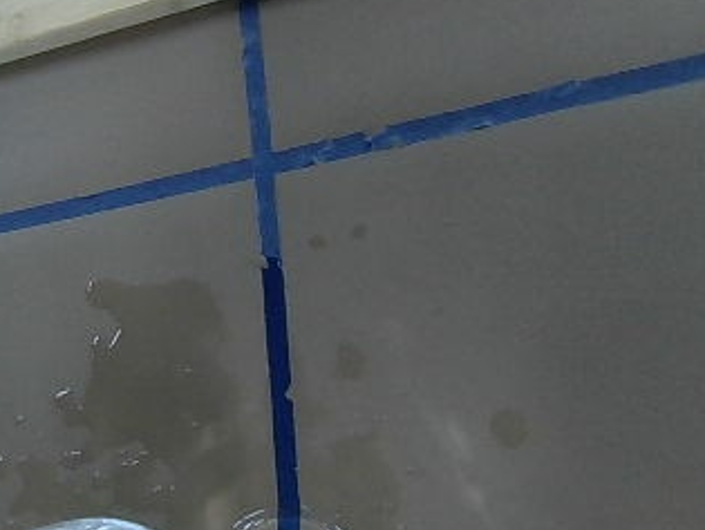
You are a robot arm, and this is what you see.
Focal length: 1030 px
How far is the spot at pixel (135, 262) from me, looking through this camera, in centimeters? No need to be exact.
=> about 48 centimeters
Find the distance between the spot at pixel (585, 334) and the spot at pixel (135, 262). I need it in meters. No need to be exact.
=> about 0.21 meters
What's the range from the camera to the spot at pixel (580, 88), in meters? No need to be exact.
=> about 0.42 meters
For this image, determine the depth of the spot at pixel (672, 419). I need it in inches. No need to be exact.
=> about 15 inches
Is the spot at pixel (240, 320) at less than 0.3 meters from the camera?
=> nope
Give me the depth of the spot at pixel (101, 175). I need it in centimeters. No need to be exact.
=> about 49 centimeters
